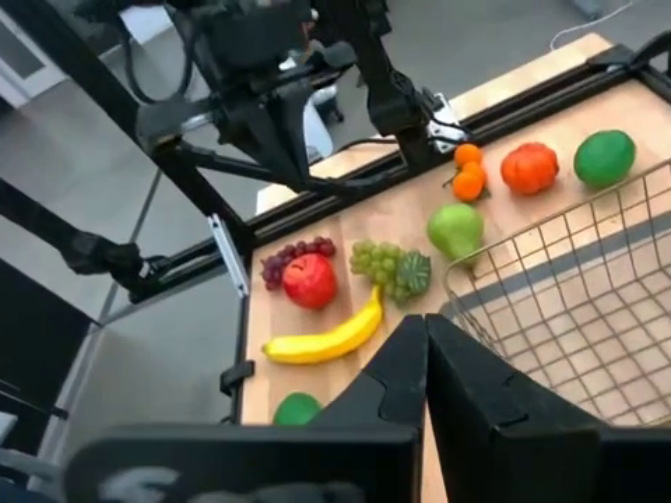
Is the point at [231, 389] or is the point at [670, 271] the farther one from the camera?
the point at [231, 389]
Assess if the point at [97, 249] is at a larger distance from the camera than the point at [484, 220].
yes
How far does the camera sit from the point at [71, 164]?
478.7 cm
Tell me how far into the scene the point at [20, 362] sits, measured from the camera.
208.6 cm
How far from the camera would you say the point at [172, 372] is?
207.3 cm
